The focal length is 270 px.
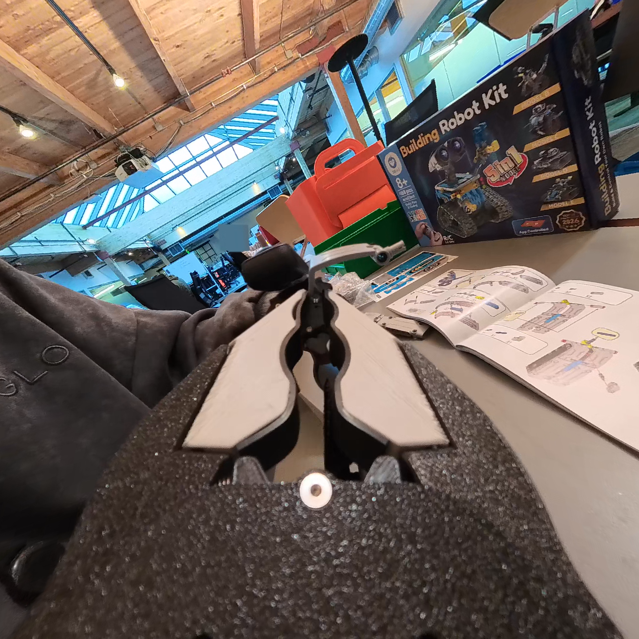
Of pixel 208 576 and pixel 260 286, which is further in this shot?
pixel 260 286

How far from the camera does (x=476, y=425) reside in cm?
6.8

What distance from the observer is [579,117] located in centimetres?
29.4

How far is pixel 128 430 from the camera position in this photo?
1.034 feet

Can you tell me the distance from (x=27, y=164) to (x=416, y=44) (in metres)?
6.285

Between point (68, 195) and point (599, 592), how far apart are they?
621.0 cm

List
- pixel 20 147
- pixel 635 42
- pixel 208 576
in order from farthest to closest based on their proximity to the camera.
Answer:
pixel 20 147, pixel 635 42, pixel 208 576

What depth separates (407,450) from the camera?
0.206 ft

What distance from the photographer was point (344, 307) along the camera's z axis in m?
0.116

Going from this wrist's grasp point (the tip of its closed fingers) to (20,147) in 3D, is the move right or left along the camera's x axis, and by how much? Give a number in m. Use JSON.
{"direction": "left", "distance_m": 3.926}

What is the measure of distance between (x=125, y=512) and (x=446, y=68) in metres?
6.148

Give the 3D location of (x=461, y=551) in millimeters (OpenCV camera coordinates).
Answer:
(23, 38, 44)

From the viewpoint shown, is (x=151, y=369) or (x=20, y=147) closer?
(x=151, y=369)

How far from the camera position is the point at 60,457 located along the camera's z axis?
26.4 cm

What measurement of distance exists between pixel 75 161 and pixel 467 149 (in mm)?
5577

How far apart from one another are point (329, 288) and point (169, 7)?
15.577 feet

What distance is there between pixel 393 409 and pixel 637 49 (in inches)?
18.17

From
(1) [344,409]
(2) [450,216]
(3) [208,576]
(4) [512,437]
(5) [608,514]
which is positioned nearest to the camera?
(3) [208,576]

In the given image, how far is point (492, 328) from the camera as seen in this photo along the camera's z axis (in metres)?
0.267

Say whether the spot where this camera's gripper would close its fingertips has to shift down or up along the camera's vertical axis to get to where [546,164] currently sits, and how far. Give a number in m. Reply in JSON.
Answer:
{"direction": "up", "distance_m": 0.181}

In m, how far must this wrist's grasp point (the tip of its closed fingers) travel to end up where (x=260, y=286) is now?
0.077

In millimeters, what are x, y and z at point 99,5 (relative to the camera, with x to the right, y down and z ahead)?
(-2127, -3032, 2586)

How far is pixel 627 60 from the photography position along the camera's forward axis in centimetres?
27.9

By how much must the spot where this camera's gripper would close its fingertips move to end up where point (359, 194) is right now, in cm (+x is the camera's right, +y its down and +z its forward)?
(12.3, -36.6, 66.6)

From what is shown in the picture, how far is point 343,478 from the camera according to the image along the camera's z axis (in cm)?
20.1

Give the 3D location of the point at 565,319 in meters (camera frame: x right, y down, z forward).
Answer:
(0.211, 0.000, 0.230)

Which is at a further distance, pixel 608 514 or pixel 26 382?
pixel 26 382
